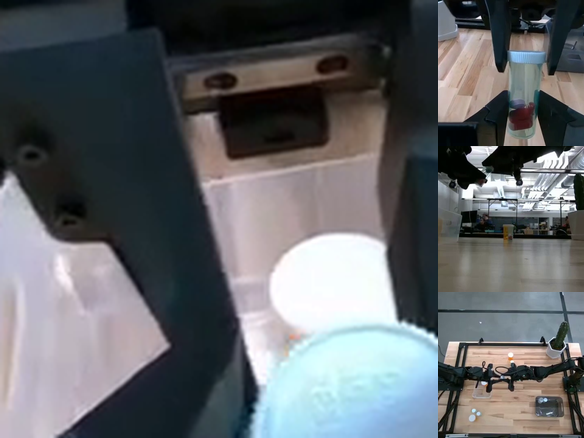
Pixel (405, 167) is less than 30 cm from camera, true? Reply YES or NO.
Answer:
YES.
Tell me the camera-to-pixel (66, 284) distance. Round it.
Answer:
~40 cm.
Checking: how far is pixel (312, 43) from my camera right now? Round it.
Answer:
~15 cm.
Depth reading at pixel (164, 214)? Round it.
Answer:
~14 cm.
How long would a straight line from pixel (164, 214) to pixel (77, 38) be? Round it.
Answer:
~3 cm.
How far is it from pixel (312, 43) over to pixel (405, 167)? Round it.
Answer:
~3 cm.
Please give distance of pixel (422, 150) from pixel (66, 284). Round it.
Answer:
~28 cm.
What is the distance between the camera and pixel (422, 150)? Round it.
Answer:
~14 cm.
